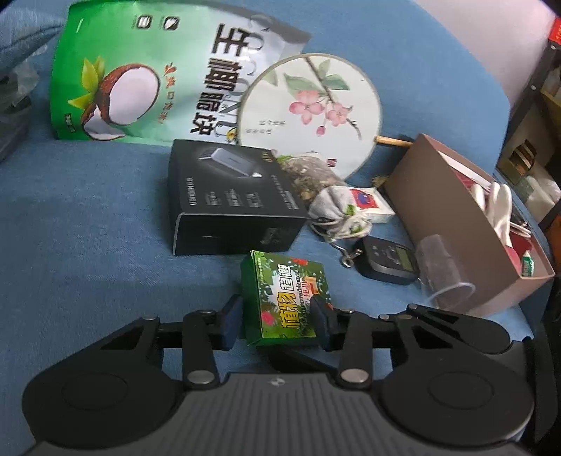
The small green printed cardboard box at (288, 298) and the surface at (221, 25): how much farther off is the second one?
Approx. 4.9cm.
The surface at (213, 322) and the black rectangular carton at (231, 196): how much farther off is the second one?
Approx. 8.1cm.
The surface at (257, 337) and the surface at (281, 52): how much farther off is the second one?
Approx. 10.7cm.
The surface at (73, 349) and the surface at (232, 287): how much farther off is the second one?
Approx. 7.7cm.
Give the depth of the surface at (121, 131) relative to the camera.
Approx. 25.1cm.
What's the 3D distance the surface at (257, 337) to the black rectangular carton at (231, 196)?
Approx. 9.9cm.
